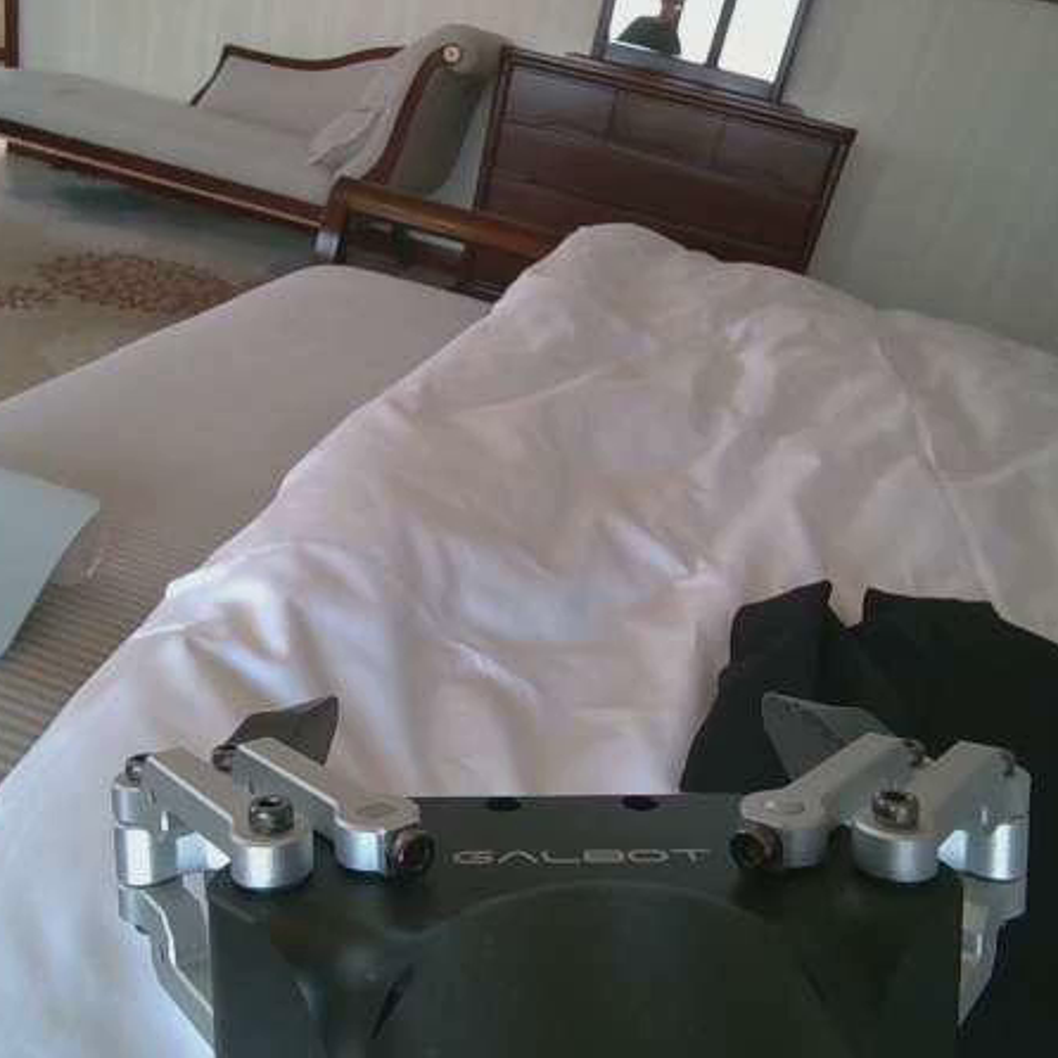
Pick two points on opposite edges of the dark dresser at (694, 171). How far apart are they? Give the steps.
Actual size: about 111.2 cm
Endpoints: (492, 126), (828, 201)
Apparent size = sqrt((828 - 492)^2 + (201 - 126)^2) = 344 px
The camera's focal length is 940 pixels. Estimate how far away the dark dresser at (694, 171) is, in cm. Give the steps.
Depth = focal length * actual size / apparent size = 940 * 111.2 / 344 = 303.9 cm
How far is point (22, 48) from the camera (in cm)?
380.0
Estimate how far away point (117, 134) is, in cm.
311.5
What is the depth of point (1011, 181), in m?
3.242
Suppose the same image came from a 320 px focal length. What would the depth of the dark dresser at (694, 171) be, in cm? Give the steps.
Depth = focal length * actual size / apparent size = 320 * 111.2 / 344 = 103.4 cm
